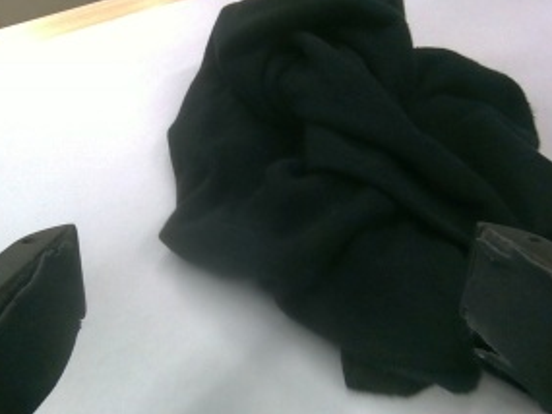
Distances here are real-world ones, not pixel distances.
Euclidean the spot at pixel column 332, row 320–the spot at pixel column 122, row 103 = 204 millimetres
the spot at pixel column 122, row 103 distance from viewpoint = 273 millimetres
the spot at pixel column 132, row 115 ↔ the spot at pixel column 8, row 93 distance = 94 millimetres
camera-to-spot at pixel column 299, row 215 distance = 163 millimetres
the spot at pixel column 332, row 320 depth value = 152 millimetres
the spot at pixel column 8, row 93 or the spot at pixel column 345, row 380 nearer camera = the spot at pixel column 345, row 380
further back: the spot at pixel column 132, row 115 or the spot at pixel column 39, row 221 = the spot at pixel column 132, row 115
